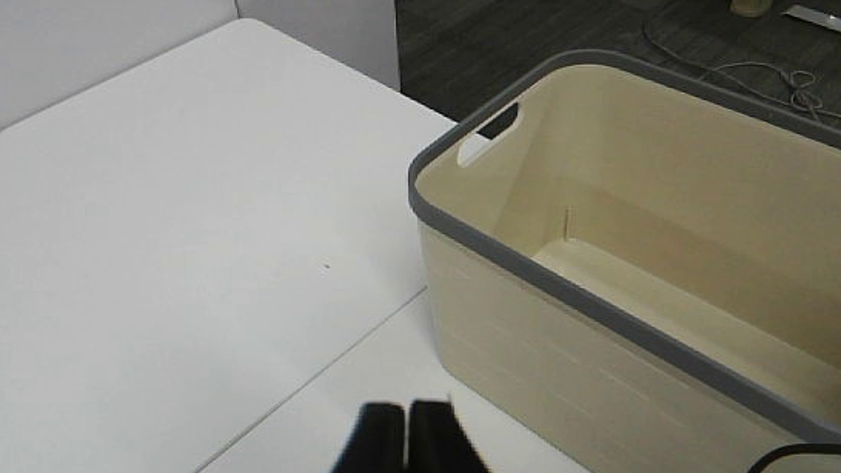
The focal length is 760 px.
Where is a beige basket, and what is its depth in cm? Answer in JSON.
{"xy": [663, 271], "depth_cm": 72.1}
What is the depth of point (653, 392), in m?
0.466
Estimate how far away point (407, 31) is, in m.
2.624
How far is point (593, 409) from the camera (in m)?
0.534
